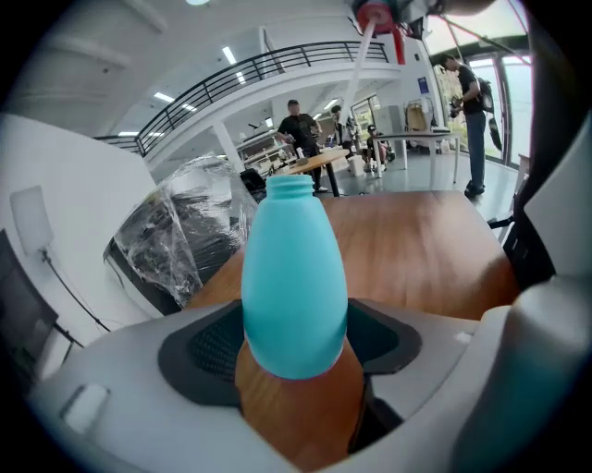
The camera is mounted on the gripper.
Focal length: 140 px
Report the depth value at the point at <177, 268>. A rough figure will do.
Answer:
390 millimeters.
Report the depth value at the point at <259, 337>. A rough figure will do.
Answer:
65 millimeters.
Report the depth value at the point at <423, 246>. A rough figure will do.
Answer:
182 millimeters.
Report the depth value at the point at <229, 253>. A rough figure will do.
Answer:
497 millimeters.
